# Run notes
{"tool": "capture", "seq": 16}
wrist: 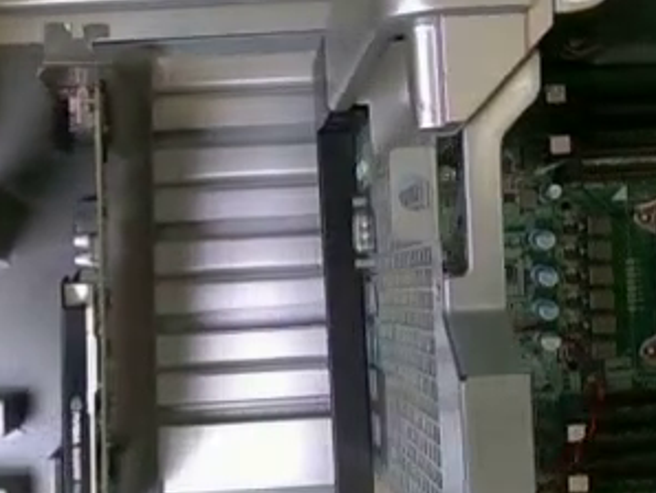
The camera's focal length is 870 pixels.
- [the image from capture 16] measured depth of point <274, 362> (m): 0.37
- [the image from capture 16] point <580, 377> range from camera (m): 0.37
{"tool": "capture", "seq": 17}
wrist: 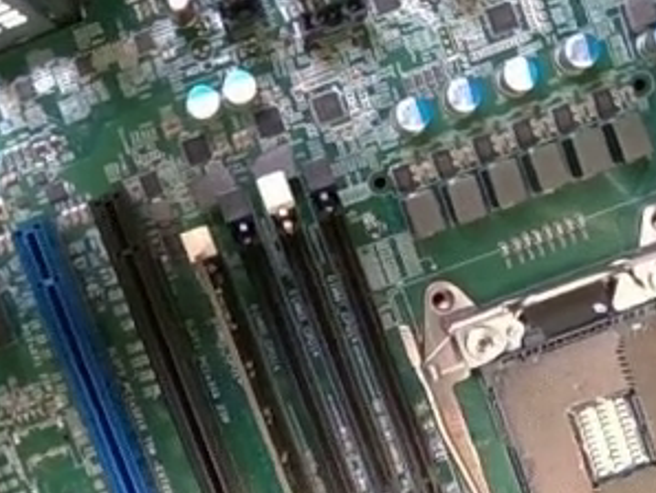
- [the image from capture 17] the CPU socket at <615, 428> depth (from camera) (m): 0.22
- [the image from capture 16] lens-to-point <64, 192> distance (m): 0.36
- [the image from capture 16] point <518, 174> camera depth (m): 0.37
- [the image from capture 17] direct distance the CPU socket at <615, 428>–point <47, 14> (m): 0.17
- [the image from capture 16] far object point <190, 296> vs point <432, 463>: point <190, 296>
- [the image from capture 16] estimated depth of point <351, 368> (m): 0.36
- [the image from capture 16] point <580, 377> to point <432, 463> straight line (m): 0.14
